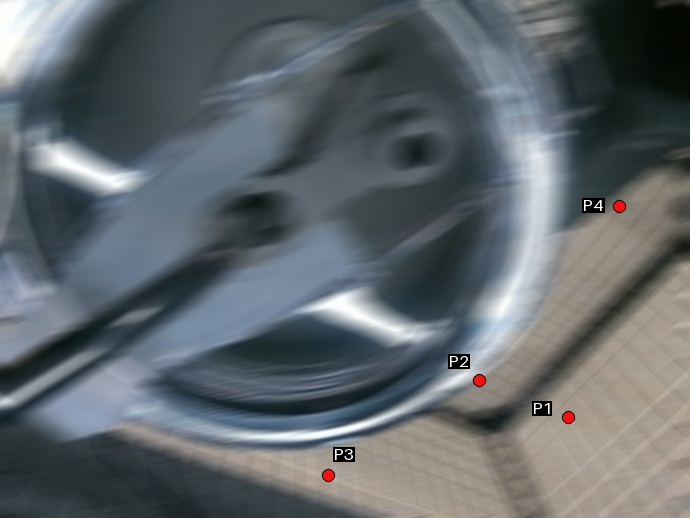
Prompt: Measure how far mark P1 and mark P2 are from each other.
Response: about 0.080 meters

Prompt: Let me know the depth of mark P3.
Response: about 0.352 meters

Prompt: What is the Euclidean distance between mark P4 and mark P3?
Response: about 0.268 meters

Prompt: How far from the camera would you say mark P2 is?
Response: about 0.316 meters

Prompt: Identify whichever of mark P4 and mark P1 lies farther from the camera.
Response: mark P1

